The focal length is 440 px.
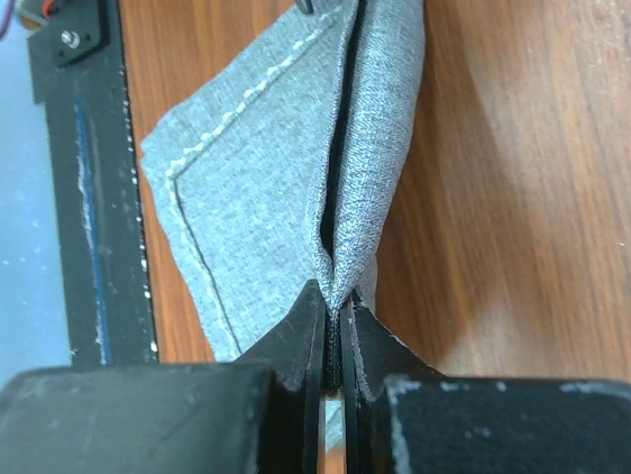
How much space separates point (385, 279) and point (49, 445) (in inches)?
8.83

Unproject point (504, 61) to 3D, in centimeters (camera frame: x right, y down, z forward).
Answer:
(9.3, -8.6, 21.1)

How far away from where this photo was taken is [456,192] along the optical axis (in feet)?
0.739

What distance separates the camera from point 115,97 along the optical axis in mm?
372

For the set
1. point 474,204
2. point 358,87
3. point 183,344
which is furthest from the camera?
point 183,344

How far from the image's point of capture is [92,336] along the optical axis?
39.2 cm

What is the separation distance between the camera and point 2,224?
47.0 centimetres

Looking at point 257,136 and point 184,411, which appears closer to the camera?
point 184,411

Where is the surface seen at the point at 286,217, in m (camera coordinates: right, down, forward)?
(-0.018, -0.012, 0.279)

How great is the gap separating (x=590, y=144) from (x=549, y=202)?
0.031 m

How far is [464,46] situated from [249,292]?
0.642 ft

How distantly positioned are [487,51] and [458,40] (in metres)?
0.017

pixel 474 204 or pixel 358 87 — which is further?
pixel 474 204

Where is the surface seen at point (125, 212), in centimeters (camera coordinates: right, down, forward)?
(-15.5, -2.0, 36.8)

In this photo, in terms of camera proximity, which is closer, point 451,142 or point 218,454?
point 218,454

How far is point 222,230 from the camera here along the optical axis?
306 mm

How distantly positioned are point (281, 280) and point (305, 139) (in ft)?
0.294

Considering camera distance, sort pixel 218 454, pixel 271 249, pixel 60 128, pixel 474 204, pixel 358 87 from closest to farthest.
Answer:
pixel 218 454 < pixel 358 87 < pixel 474 204 < pixel 271 249 < pixel 60 128

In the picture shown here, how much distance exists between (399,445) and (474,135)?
213 mm

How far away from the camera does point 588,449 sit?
0.029 metres

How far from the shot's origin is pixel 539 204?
0.204 meters

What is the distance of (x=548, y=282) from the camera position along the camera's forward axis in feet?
0.666

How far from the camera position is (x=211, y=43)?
1.034 feet
